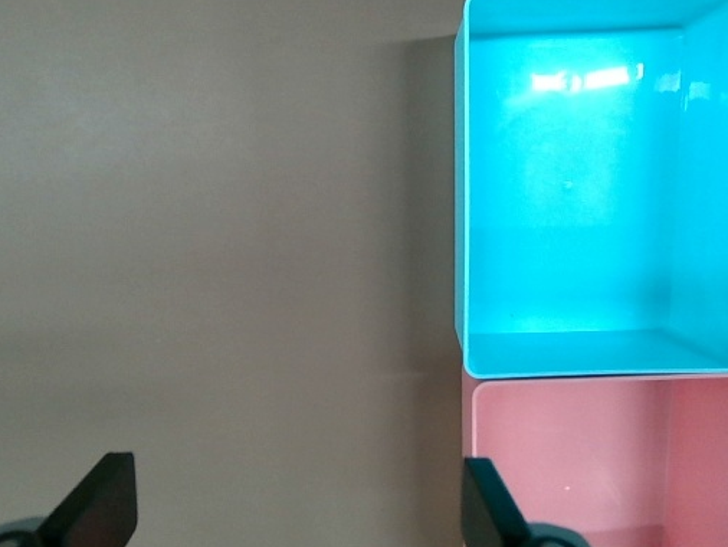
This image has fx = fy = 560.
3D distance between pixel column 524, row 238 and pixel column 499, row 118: 12.2 centimetres
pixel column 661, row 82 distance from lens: 54.5 centimetres
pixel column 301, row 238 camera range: 56.4 centimetres
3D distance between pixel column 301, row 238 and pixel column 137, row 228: 16.9 centimetres
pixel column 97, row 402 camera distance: 59.0 centimetres
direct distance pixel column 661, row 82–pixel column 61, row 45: 58.7 centimetres
